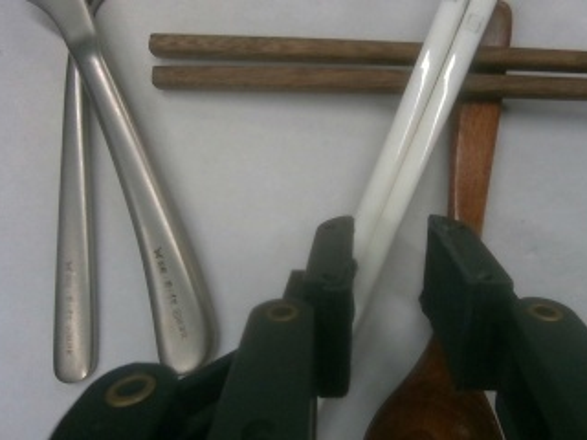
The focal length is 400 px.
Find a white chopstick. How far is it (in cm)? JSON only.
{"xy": [384, 215], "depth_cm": 9.9}
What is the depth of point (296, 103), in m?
0.14
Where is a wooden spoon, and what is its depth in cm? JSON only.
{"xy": [428, 411], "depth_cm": 11.1}
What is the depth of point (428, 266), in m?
0.09
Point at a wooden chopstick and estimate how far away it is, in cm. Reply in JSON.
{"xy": [184, 46], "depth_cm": 13.2}
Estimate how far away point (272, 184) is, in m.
0.13
